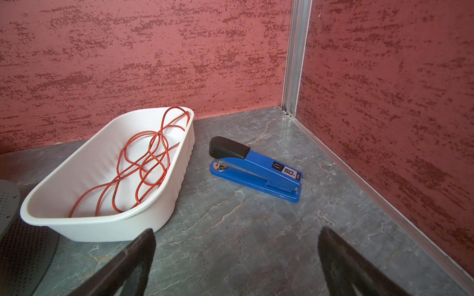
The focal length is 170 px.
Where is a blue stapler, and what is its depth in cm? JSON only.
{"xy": [256, 169], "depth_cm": 23.8}
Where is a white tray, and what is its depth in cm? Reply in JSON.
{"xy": [103, 225], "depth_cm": 16.5}
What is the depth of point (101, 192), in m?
0.267
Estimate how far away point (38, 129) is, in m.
0.403
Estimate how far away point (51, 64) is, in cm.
34.2
